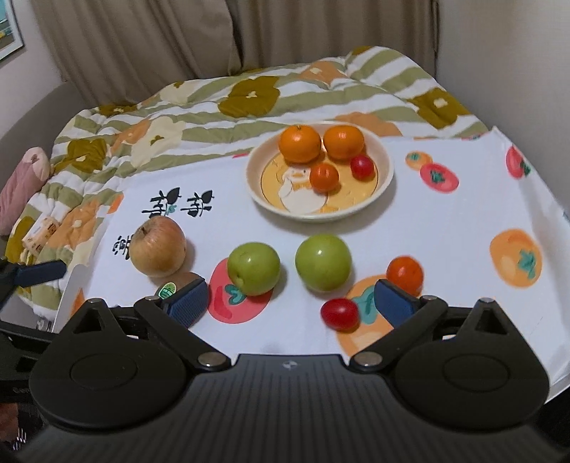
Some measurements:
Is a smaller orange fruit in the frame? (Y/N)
Y
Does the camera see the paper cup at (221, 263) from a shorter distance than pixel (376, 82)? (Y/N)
paper cup not visible
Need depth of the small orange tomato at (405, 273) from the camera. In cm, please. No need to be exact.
22
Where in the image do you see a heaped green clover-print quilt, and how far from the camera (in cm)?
not visible
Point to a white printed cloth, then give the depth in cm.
(445, 228), 28 cm
